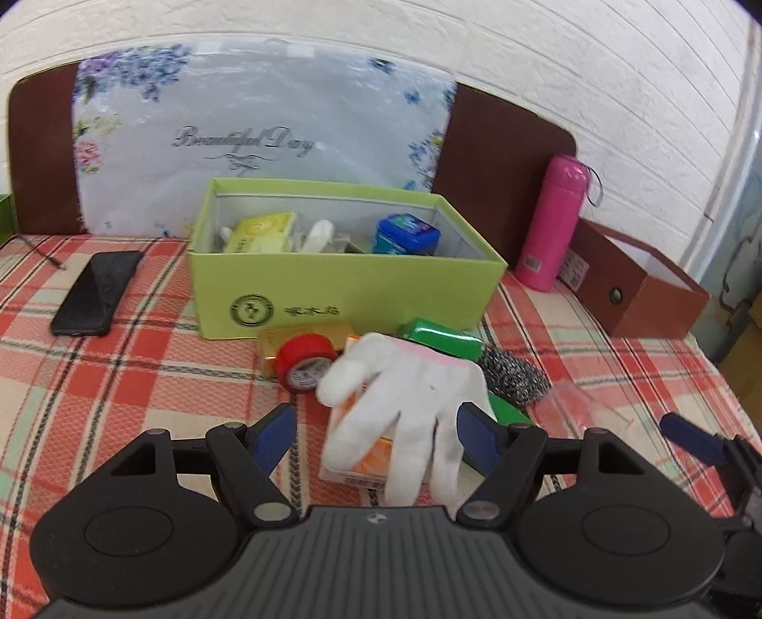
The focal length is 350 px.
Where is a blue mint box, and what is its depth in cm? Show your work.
Position in the image: (403, 233)
Edges: (376, 233), (440, 235)
Apparent span = sqrt((440 - 376)^2 + (235 - 233)^2) = 64 px
True span ≈ 7.0 cm
Depth = focal length * true span / apparent span = 350 * 7.0 / 64 = 38.3 cm
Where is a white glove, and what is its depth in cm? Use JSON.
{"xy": [419, 390], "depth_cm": 22.5}
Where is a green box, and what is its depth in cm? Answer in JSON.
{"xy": [244, 293], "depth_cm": 26.0}
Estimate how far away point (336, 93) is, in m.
0.34
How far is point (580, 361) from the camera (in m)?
0.37
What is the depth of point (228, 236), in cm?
35.9
